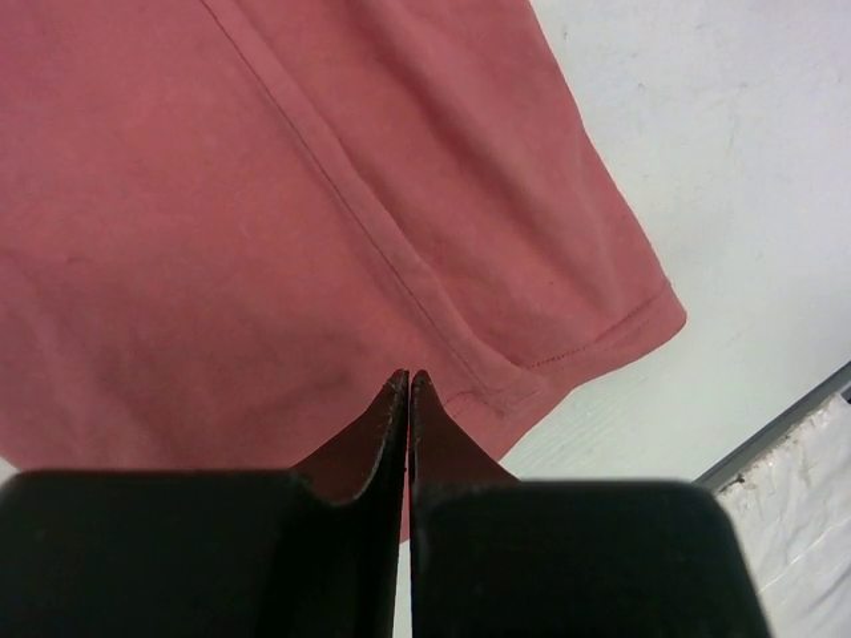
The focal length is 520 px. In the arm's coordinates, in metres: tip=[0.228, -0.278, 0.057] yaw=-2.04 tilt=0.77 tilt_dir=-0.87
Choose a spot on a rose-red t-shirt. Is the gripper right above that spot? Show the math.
Rose-red t-shirt: pixel (266, 200)
Going straight down, the gripper lands at: (371, 377)
Error right in the picture ≈ -0.034 m
Error up in the picture ≈ 0.060 m
Picture right, in the arm's axes = (cos(yaw), sin(yaw)) = (cos(-2.04), sin(-2.04)) = (-0.452, -0.892)
Picture up, in the arm's axes = (-sin(yaw), cos(yaw)) = (0.892, -0.452)
Move = error right × picture right + error up × picture up = -0.034 × (-0.452, -0.892) + 0.060 × (0.892, -0.452) = (0.069, 0.003) m
Target = tip + move = (0.228, -0.278) + (0.069, 0.003) = (0.297, -0.275) m
Distance to move = √(0.069² + 0.003²) = 0.069 m
Lined up (within 0.02 m)? 0.069 ≥ 0.02, so no
